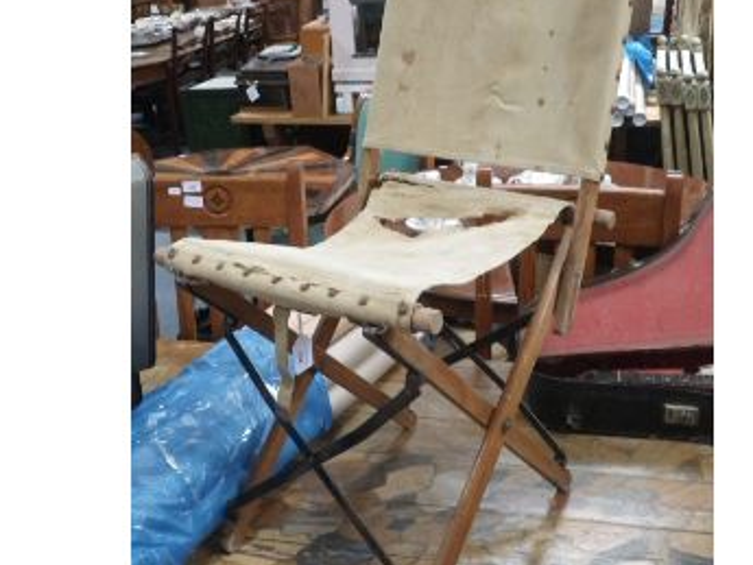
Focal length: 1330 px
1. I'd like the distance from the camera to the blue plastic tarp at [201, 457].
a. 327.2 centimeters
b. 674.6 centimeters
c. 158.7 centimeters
c.
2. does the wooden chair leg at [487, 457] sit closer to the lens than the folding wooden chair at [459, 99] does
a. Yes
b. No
a.
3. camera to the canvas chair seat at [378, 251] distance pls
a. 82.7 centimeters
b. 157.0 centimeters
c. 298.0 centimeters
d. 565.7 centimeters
b.
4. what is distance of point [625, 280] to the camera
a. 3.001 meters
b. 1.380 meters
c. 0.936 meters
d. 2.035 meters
d.
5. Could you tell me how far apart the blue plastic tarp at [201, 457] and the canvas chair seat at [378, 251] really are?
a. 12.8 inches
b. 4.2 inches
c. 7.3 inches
a.
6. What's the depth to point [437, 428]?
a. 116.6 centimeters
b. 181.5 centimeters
b.
